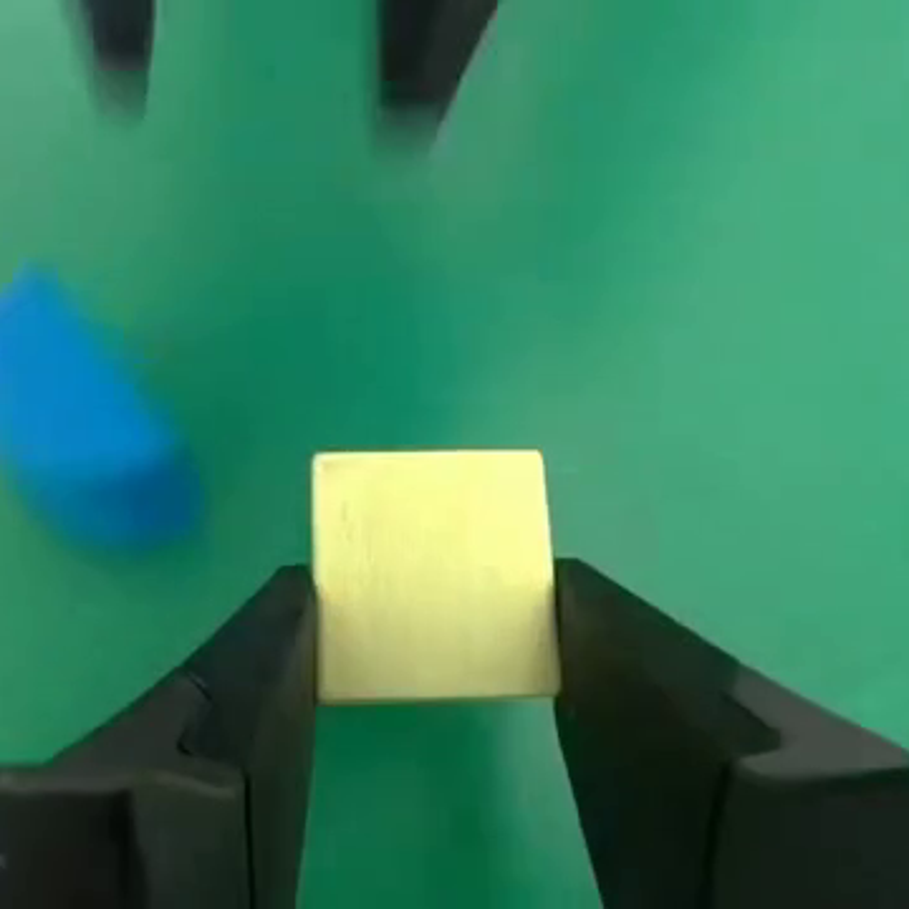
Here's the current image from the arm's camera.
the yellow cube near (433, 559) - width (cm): 3.0
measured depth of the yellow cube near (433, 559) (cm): 10.4
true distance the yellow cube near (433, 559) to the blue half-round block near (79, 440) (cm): 5.3
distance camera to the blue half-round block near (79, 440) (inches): 4.6
